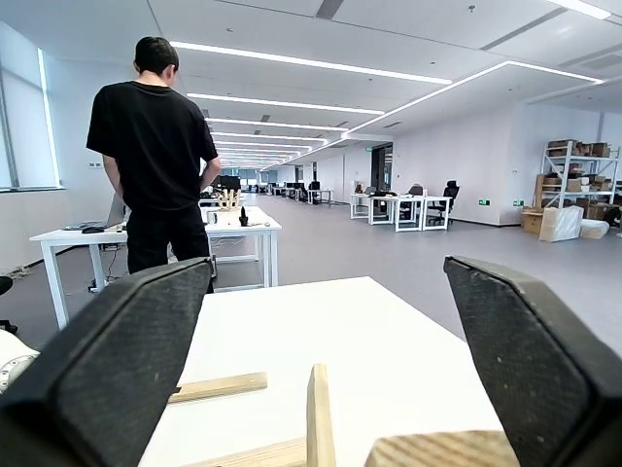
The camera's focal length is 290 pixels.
point <500, 400> depth: 7.0 cm.
point <164, 51> depth: 129.3 cm.
depth difference (point <194, 395> farther than point <178, 305>): 32.6 cm.
